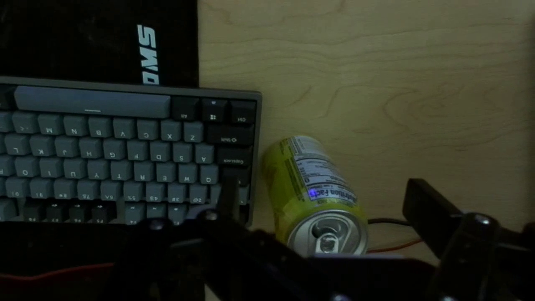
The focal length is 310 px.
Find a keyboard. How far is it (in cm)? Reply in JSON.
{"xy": [119, 151], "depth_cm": 26.8}
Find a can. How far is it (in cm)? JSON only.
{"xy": [320, 218], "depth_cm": 20.2}
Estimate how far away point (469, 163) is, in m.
0.33
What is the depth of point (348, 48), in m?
0.28
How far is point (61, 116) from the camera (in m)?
0.26
